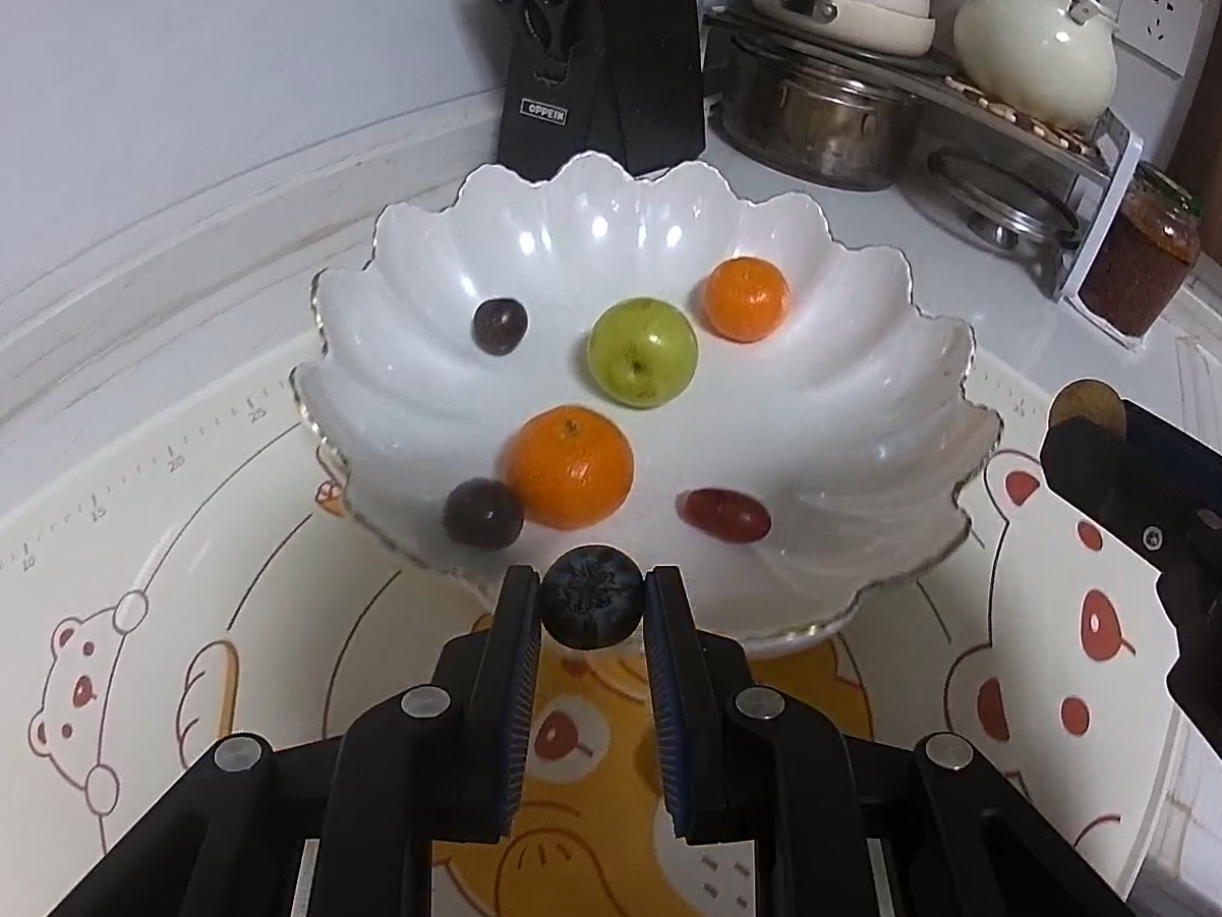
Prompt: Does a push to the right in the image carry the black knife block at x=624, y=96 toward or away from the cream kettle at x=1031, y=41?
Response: Toward

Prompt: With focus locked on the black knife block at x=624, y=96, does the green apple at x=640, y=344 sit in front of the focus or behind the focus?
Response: In front of the focus

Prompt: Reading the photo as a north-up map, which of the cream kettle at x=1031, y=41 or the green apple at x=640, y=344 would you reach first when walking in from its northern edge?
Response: The cream kettle

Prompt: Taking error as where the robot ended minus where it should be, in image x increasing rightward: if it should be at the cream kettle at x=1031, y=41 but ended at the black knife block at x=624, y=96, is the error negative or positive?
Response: Negative

